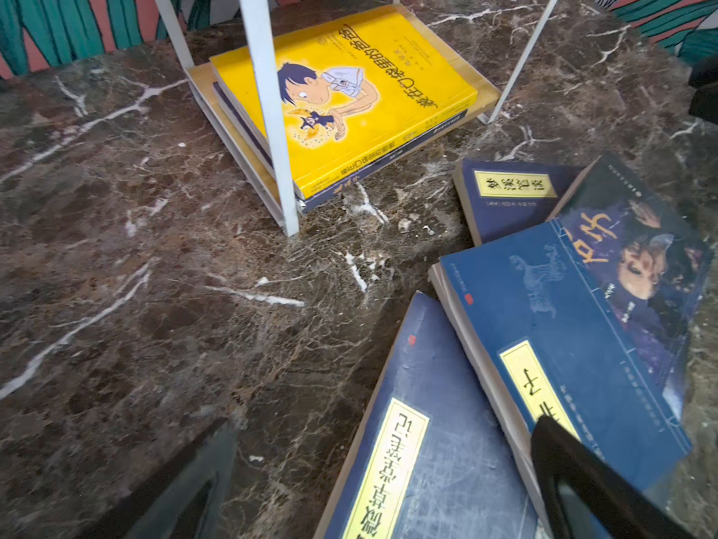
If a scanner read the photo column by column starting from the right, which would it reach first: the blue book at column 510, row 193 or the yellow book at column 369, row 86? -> The blue book.
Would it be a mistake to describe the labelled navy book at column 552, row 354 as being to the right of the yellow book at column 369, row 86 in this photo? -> No.
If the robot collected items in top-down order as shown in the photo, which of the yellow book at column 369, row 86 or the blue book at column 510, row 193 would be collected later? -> The blue book.
